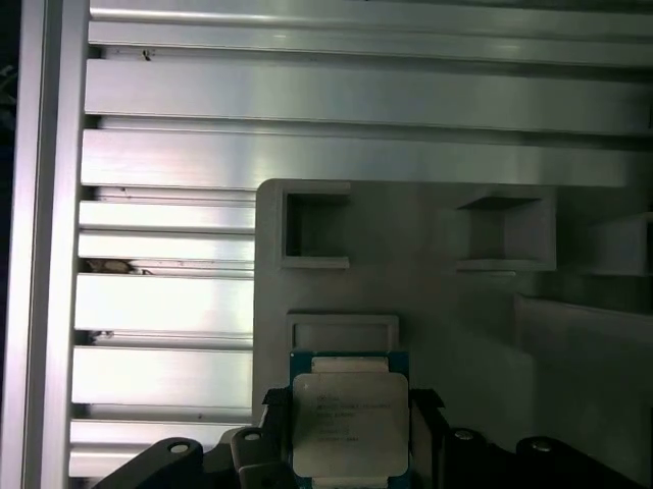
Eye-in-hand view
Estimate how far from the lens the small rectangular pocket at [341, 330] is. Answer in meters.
Roughly 0.204 m from the viewpoint.

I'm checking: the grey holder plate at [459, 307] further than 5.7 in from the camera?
Yes

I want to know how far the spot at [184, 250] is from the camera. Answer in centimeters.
Around 22.2 cm.

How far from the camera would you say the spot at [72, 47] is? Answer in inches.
Roughly 8.8 in from the viewpoint.

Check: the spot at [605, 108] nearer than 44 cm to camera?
Yes

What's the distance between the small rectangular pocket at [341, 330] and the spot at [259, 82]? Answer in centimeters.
Somewhere around 14.3 cm.

